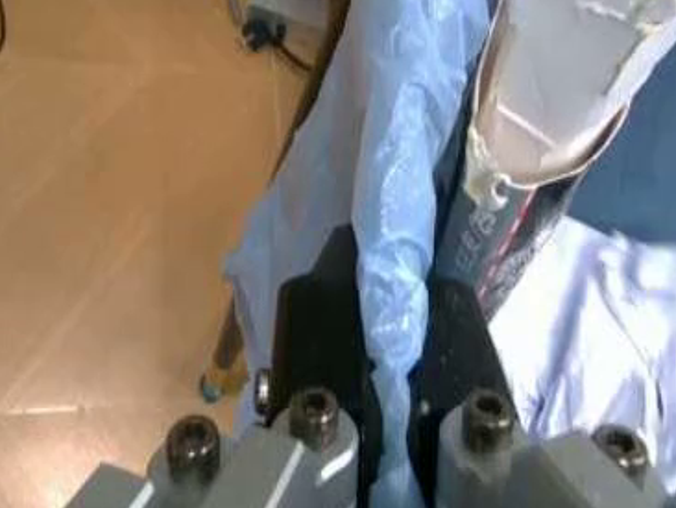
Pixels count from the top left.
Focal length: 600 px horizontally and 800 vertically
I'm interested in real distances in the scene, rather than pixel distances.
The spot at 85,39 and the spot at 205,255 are 32.3 centimetres apart.
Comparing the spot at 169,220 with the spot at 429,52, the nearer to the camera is the spot at 429,52.
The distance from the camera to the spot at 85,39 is 92.2 centimetres.
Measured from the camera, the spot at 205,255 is 88.5 centimetres away.
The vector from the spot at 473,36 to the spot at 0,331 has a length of 82.4 centimetres.
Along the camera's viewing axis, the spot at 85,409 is 78.5 centimetres out.
